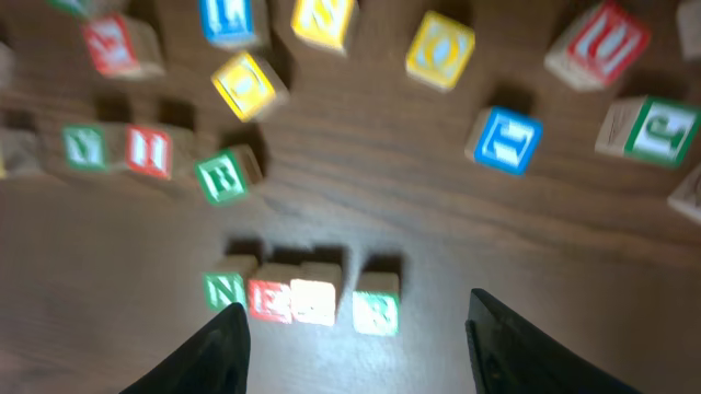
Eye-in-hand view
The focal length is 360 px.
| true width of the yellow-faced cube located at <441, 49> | 3.1 centimeters |
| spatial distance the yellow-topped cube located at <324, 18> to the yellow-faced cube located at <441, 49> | 6.8 centimeters |
